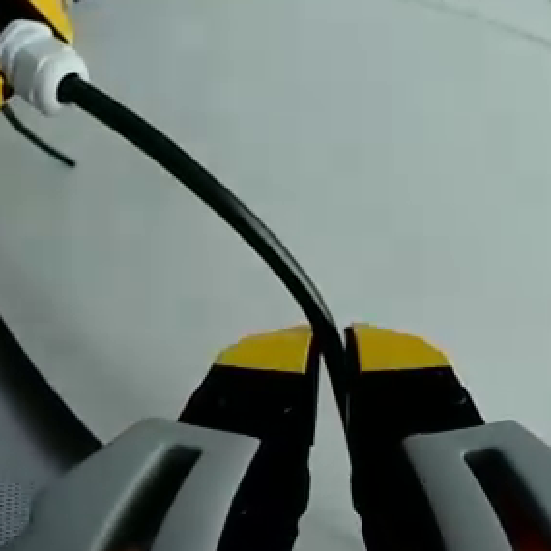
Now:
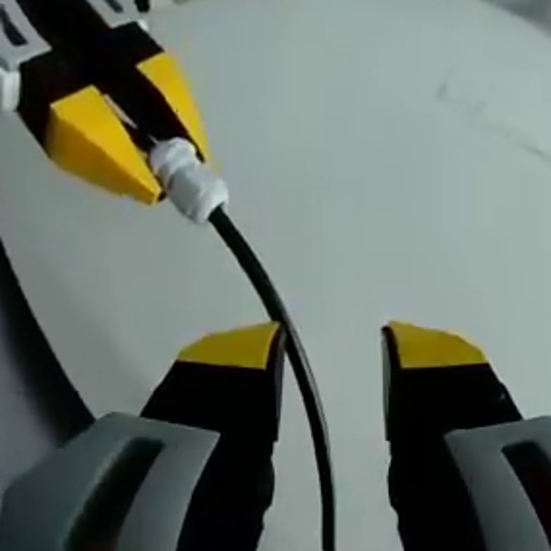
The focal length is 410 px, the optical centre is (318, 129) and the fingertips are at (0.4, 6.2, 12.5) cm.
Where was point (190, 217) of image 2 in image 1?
[35, 104]
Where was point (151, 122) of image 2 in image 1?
[0, 16]
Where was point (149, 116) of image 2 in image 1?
out of view
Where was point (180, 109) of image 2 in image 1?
out of view
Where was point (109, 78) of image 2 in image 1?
out of view
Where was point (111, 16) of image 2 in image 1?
out of view
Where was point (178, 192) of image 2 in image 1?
[20, 76]
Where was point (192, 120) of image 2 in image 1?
[52, 8]
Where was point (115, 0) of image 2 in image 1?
out of view
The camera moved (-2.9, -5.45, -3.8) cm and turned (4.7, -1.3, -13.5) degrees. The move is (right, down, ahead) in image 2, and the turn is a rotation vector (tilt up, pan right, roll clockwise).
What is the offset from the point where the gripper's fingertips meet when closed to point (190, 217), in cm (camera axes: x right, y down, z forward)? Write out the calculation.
Match in image 1: (35, 104)
Lens distortion: too large to triangulate
Depth ≈ 13.2 cm
Right of the camera ≈ -4.3 cm
Down from the camera ≈ 3.0 cm
From the fingertips = (right, down, depth) - fingertips = (-4.3, 3.0, 13.2) - (0.4, 6.2, 12.5) = (-4.7, -3.2, 0.7) cm
Between the fingers? no
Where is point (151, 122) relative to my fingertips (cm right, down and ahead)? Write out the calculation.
Match in image 1: (0, 16)
Lens distortion: too large to triangulate
Depth ≈ 14.5 cm
Right of the camera ≈ -6.3 cm
Down from the camera ≈ -0.3 cm
From the fingertips = (right, down, depth) - fingertips = (-6.3, -0.3, 14.5) - (0.4, 6.2, 12.5) = (-6.7, -6.5, 2.0) cm
Between the fingers? no
